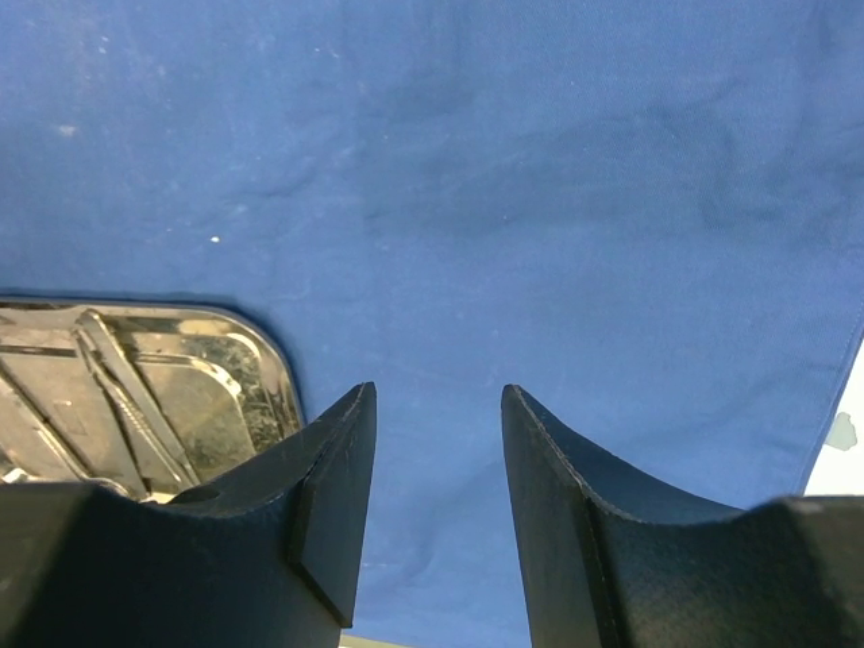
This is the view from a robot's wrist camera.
> How far does the cloth located at (x=591, y=203) lie from the point of view of this shot?
Options: 2.5 in | 12.6 in | 7.3 in | 4.2 in
7.3 in
> By how much, and which way, is the cloth located at (x=591, y=203) off to the side of the gripper?
Options: 2.1 in to the left | 2.1 in to the right
2.1 in to the right
